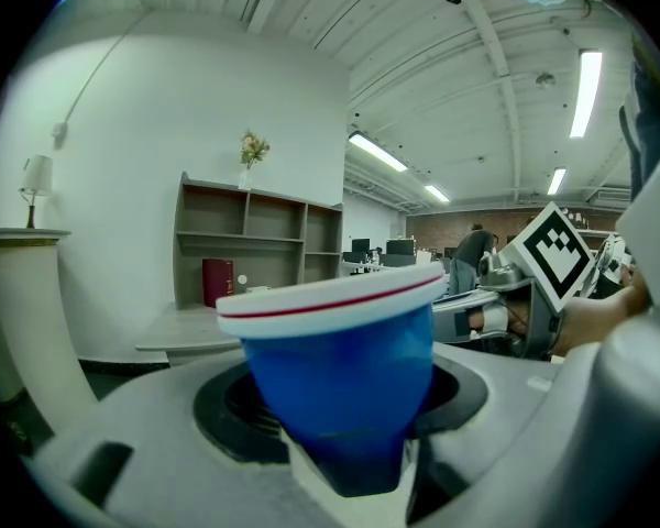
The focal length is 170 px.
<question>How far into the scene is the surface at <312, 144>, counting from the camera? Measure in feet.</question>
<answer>approximately 3.3 feet</answer>
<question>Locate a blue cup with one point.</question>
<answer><341, 366></answer>
